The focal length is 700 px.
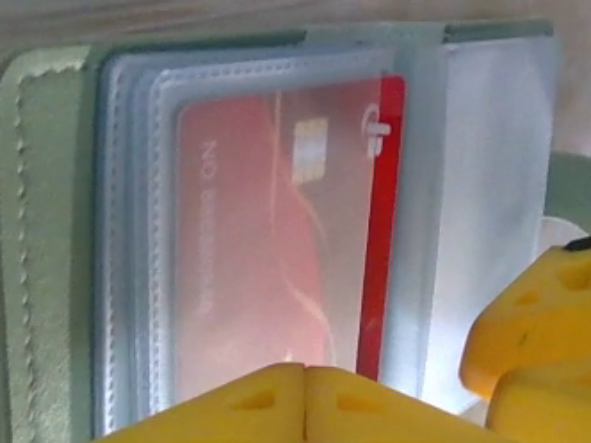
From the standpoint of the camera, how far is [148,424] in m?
0.076

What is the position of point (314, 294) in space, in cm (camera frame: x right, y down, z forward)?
(0.3, 1.3, 13.0)

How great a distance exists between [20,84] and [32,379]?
3.9cm

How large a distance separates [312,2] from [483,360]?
0.078 metres

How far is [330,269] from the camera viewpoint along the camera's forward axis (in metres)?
0.132

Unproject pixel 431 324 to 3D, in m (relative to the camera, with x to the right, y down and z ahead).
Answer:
(0.031, 0.023, 0.164)

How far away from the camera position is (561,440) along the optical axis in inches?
4.56

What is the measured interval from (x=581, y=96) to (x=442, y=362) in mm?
114

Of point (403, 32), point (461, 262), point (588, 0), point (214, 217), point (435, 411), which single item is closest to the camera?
point (435, 411)

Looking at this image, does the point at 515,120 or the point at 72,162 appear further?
the point at 515,120

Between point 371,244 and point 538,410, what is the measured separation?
0.138 feet

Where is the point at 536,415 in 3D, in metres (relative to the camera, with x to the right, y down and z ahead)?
(0.040, 0.032, 0.118)

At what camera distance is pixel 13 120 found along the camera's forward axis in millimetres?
83

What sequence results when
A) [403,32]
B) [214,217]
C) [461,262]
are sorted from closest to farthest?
[214,217] → [403,32] → [461,262]

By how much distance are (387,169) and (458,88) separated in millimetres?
28

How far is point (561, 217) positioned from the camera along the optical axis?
212 mm

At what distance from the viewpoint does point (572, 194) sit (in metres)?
0.206

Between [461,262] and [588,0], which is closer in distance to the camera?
[461,262]

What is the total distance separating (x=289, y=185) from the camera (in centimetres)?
11.8

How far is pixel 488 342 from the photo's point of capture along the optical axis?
0.141 meters

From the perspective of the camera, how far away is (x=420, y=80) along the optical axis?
0.457ft

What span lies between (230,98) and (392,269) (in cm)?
6.0

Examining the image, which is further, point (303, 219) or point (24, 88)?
point (303, 219)
